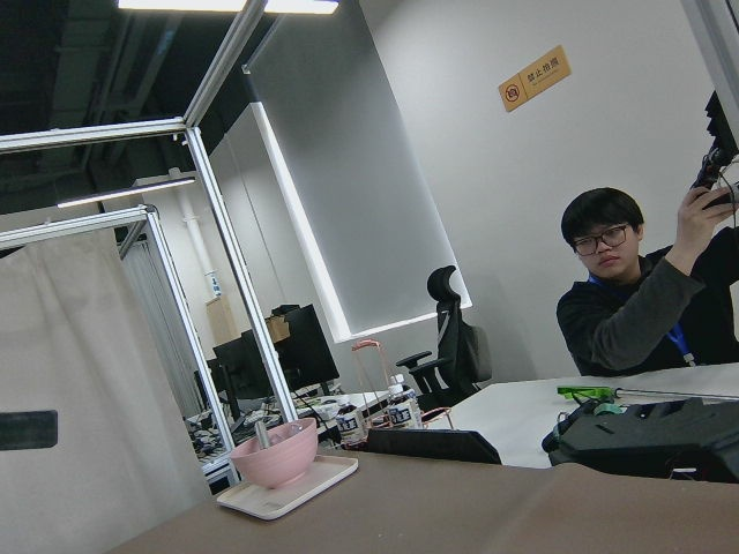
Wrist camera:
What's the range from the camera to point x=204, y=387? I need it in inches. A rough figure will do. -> 77 inches
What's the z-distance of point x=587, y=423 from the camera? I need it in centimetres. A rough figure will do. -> 82 centimetres
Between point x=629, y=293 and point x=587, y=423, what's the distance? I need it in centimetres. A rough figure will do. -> 75 centimetres
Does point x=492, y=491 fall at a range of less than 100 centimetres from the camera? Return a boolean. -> True
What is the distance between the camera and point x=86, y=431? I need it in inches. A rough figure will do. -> 65 inches
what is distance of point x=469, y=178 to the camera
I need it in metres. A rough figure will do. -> 3.25 metres
